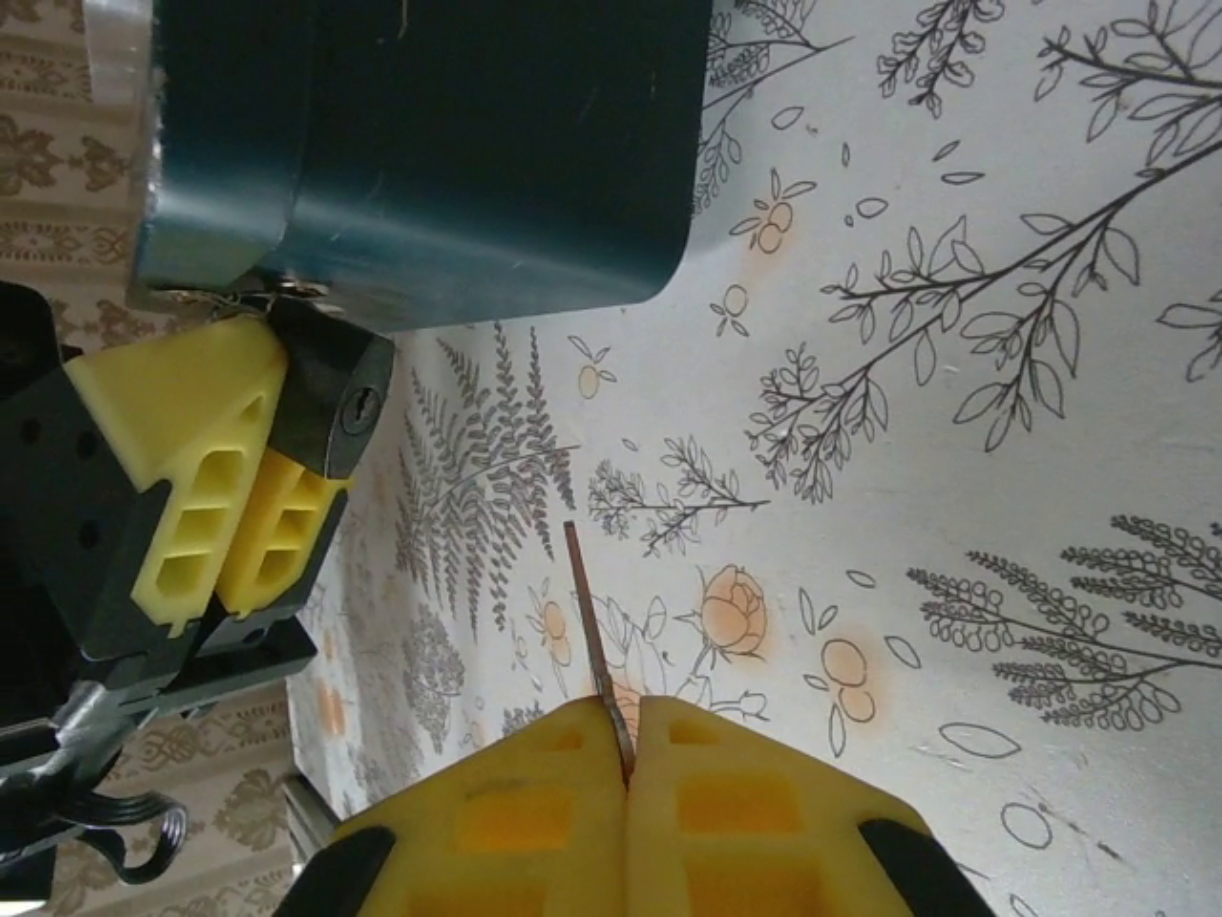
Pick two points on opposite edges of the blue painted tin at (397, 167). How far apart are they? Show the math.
True size ≈ 7.8 cm
Edge pixels: (147, 167), (694, 167)
Apparent size = 694 - 147 = 547 px
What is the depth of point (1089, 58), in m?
0.083
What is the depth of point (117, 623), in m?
0.145
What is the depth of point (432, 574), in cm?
27.8
